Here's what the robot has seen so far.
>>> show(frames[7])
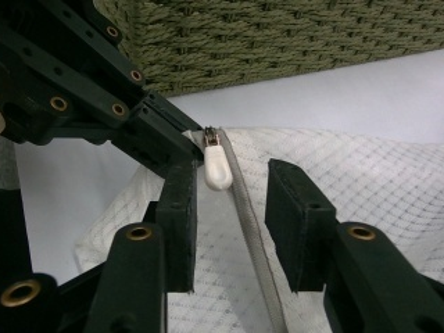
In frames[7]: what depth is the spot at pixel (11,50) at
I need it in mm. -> 88 mm
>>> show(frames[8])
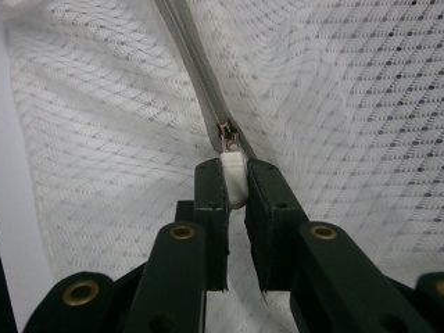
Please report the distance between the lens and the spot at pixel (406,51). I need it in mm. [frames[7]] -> 314 mm
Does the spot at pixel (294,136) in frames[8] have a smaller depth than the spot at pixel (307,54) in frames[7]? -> Yes
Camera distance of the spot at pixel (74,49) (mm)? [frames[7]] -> 115 mm
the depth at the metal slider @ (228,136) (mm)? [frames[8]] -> 97 mm
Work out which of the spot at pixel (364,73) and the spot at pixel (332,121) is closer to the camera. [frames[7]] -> The spot at pixel (332,121)
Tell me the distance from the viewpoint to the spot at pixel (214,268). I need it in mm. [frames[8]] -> 73 mm
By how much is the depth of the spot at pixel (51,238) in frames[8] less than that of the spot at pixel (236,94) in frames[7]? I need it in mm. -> 118 mm
